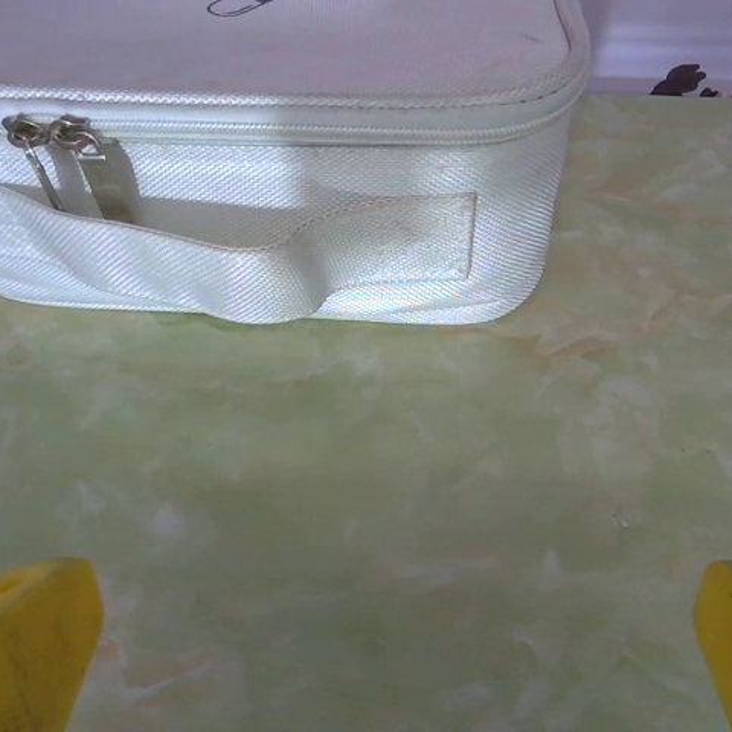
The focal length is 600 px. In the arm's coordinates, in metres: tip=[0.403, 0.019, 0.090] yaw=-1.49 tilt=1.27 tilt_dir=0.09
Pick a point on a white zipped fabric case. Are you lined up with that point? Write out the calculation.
White zipped fabric case: at (237, 168)
Where the gripper would land, going straight down: (401, 693)
Gap right in the image ≈ -0.051 m
Gap up in the image ≈ 0.126 m
Image right, in the arm's axes = (cos(yaw), sin(yaw)) = (cos(-1.49), sin(-1.49)) = (0.081, -0.997)
Image up, in the arm's axes = (-sin(yaw), cos(yaw)) = (0.997, 0.081)
Move = gap right · image right + gap up · image up = -0.051 · (0.081, -0.997) + 0.126 · (0.997, 0.081) = (0.121, 0.061) m
Target = tip + move = (0.403, 0.019) + (0.121, 0.061) = (0.524, 0.080) m
Length of the move = √(0.121² + 0.061²) = 0.136 m
Lined up (within 0.02 m)? 0.136 ≥ 0.02, so no
